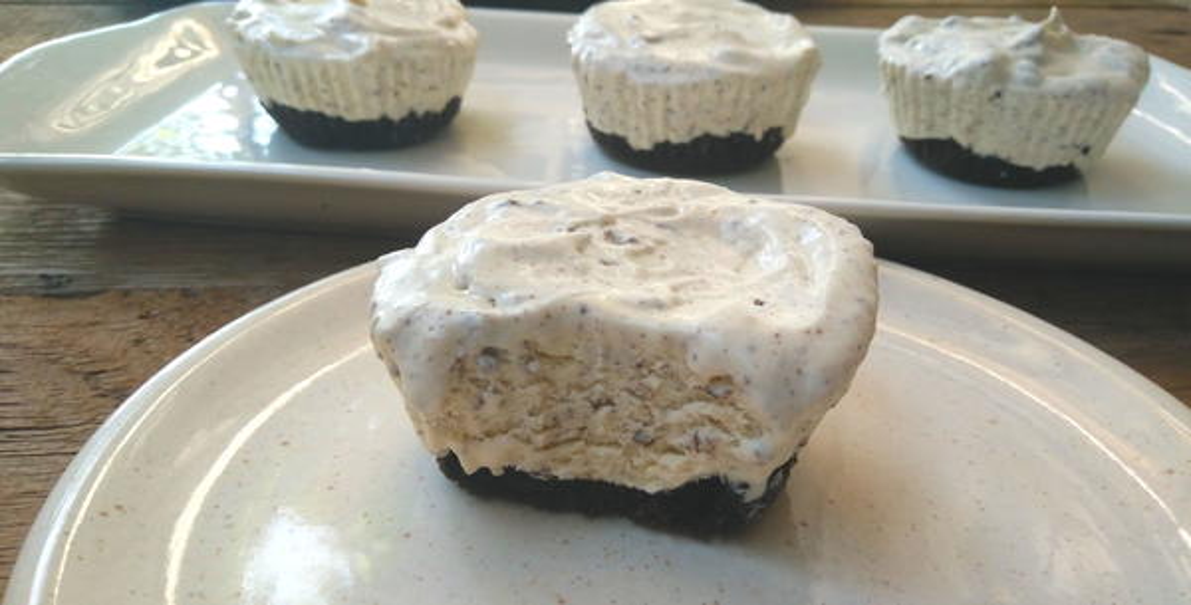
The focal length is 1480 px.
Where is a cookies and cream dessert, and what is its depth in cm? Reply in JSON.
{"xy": [626, 344], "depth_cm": 20.0}
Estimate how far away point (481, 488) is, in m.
0.218
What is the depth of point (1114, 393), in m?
0.229
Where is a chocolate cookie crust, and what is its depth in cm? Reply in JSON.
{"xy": [622, 500], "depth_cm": 21.5}
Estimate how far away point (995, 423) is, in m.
0.230
